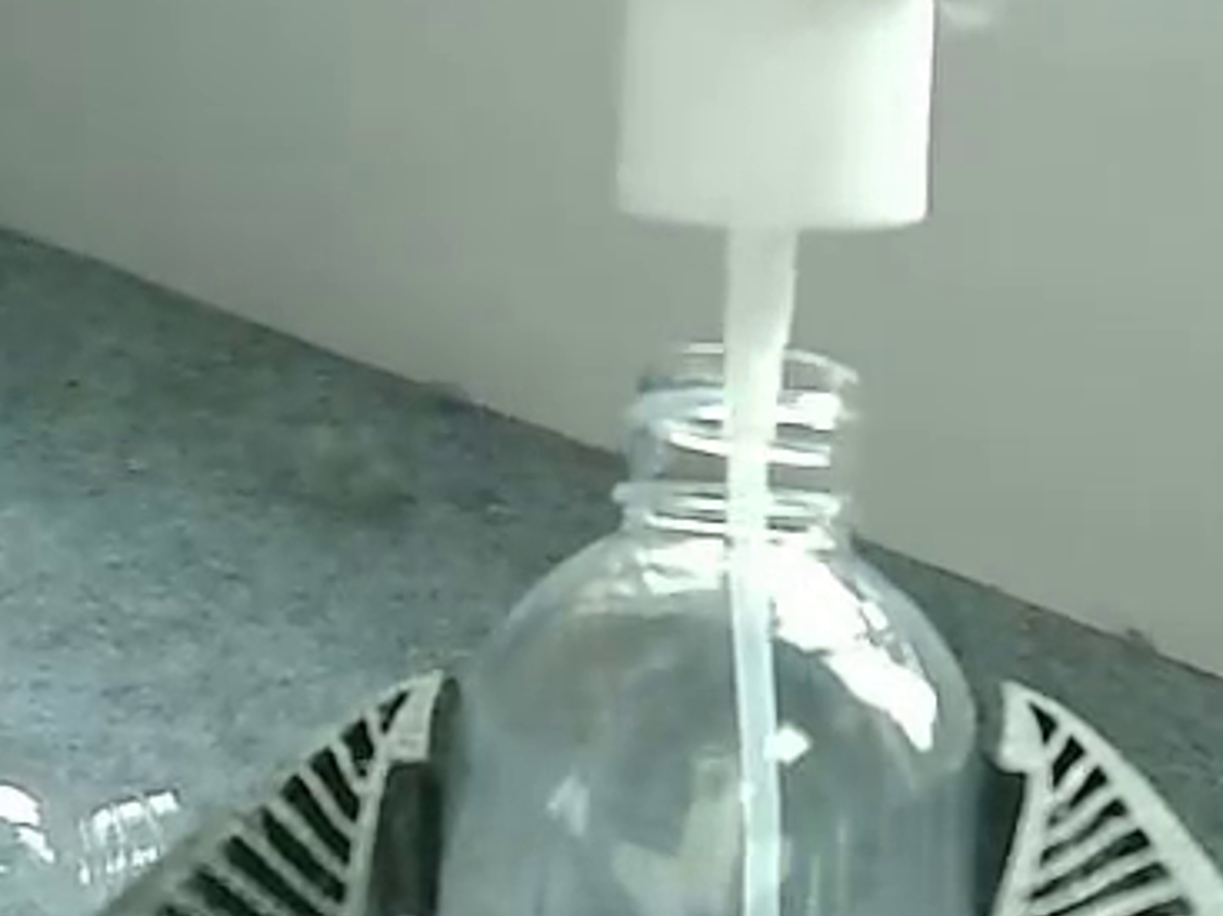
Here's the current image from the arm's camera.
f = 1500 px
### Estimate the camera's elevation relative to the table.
0.226 m

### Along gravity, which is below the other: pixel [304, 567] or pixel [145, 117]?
pixel [304, 567]

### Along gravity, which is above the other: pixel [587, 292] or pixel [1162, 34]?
pixel [1162, 34]

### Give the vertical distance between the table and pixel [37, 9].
0.086 m

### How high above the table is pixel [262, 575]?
0.000 m

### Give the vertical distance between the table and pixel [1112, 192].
0.131 m

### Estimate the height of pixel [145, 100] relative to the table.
0.066 m

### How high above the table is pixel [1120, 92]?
0.158 m

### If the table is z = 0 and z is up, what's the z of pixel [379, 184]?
0.064 m

